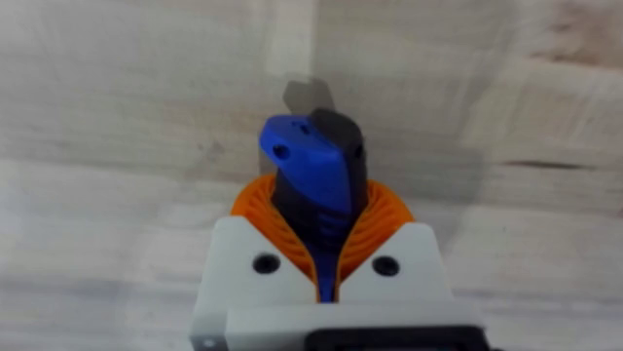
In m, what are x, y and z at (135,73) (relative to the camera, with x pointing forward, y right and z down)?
(0.175, -0.089, -0.048)

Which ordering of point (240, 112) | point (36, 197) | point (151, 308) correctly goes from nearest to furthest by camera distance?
point (240, 112) → point (36, 197) → point (151, 308)

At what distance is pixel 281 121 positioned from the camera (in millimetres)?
167

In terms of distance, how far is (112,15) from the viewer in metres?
0.161

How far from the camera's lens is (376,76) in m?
0.179

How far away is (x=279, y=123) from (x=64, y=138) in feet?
0.403

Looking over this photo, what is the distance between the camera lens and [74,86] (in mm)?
178

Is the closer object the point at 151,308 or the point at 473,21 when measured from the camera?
the point at 473,21

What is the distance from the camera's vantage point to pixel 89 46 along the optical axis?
0.549ft

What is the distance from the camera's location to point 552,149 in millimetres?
206

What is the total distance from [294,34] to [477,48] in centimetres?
8.9

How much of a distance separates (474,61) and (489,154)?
2.28 inches

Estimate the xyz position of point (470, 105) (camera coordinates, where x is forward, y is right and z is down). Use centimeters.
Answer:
(18.9, 8.2, -3.4)

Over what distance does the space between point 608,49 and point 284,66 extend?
0.525ft

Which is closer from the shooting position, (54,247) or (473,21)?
(473,21)

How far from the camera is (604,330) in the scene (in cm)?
30.5

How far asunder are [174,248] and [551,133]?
24.2 cm

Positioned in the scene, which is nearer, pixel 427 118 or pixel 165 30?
pixel 165 30

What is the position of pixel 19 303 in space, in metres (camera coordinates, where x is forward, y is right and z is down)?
(0.263, -0.219, 0.099)

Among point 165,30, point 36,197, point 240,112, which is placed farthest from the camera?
point 36,197

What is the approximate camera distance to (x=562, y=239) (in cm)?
24.5

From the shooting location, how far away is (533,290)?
27.3 centimetres

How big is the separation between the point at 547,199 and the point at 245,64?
20.1cm
